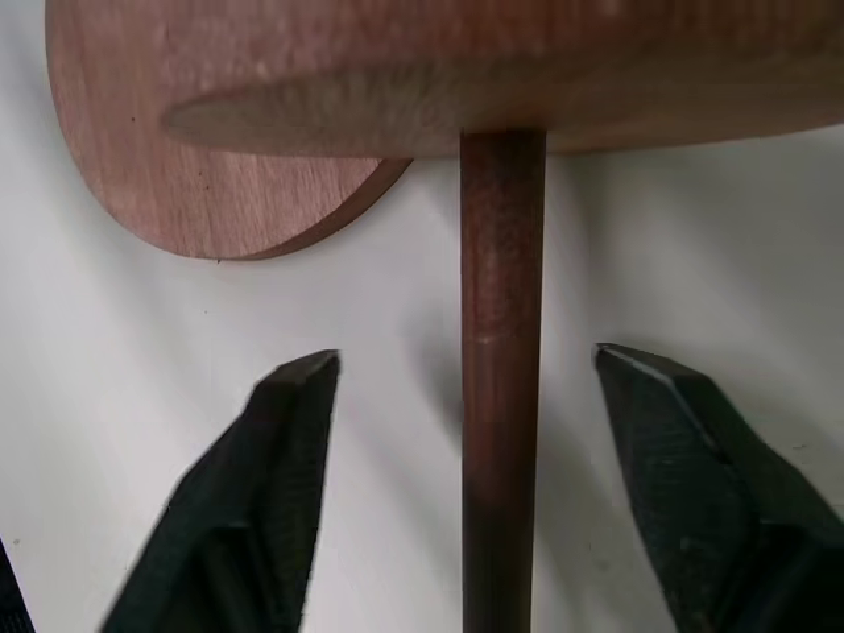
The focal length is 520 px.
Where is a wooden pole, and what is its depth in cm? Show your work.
Location: (503, 384)
Edges: (463, 381), (538, 381)
Span in pixels = 538 - 463 = 75 px
Actual span ≈ 1.2 cm
Distance from the camera = focal length · actual span / span in pixels = 520 · 1.2 / 75 = 8.3 cm
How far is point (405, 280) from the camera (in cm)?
13.3
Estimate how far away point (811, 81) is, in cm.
5.1
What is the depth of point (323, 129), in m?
0.07
